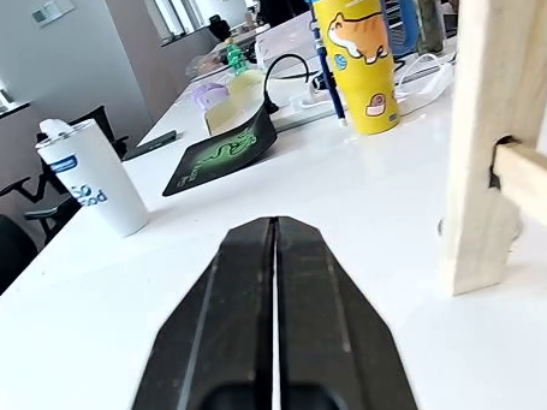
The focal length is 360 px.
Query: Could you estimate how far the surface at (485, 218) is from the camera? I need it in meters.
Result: 0.204
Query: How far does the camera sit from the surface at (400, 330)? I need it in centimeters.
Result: 24.5
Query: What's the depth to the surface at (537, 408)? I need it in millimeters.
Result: 178
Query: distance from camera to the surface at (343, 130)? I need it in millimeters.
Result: 591
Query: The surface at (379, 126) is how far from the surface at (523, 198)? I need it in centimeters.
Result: 38.3
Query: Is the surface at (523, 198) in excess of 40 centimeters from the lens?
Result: No.
